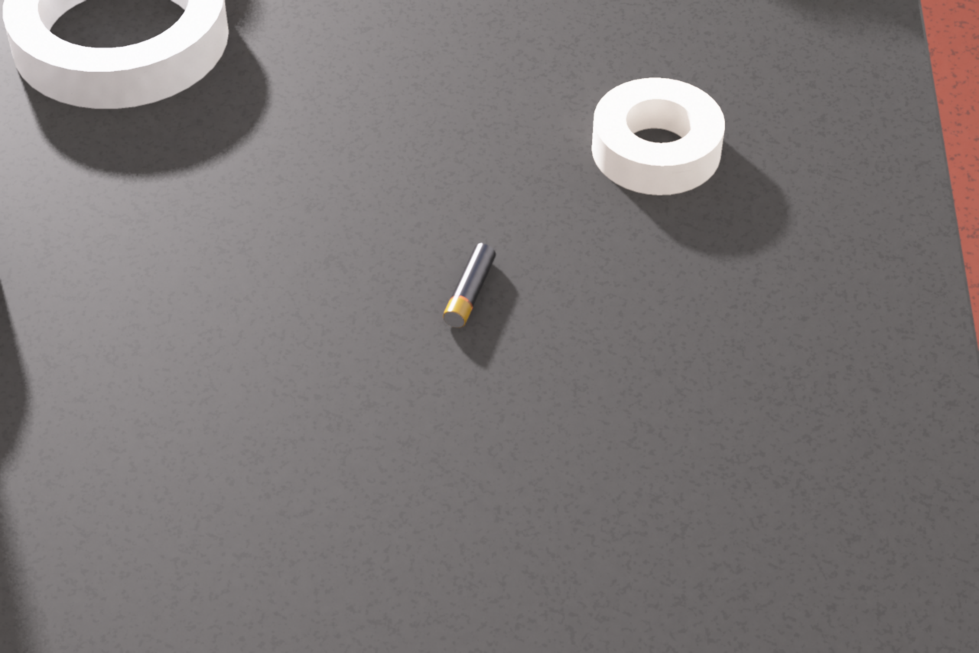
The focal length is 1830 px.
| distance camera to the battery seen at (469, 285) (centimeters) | 80.8 |
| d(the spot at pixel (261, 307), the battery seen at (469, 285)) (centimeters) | 9.3 |
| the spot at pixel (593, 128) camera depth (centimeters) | 87.2 |
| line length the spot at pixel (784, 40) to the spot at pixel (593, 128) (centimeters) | 13.2 |
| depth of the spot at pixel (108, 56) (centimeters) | 89.1 |
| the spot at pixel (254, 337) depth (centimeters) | 80.1 |
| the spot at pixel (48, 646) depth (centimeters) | 69.6 |
